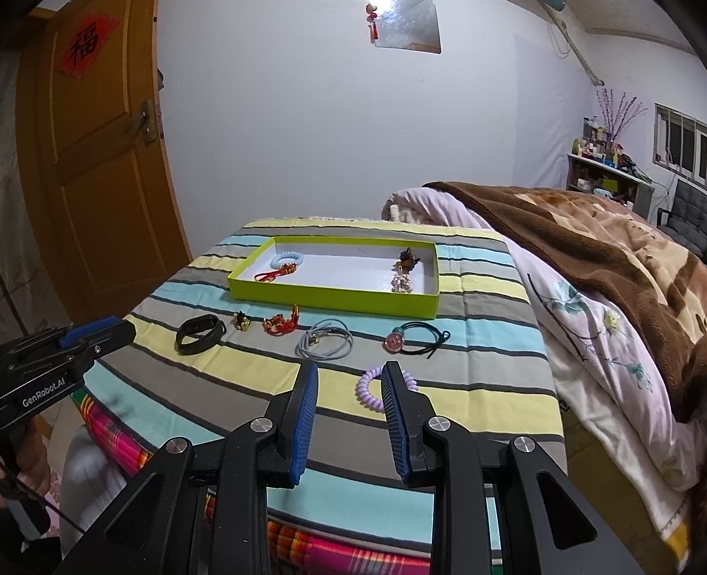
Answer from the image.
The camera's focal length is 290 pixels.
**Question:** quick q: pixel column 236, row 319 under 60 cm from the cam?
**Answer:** Yes

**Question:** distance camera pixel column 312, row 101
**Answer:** 118.8 cm

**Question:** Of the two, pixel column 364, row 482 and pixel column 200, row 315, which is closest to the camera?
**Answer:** Pixel column 364, row 482

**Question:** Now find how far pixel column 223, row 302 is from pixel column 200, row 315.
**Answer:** 4.0 cm

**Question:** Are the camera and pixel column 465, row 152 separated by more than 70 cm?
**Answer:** Yes

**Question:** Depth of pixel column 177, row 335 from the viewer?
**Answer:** 30.4 cm

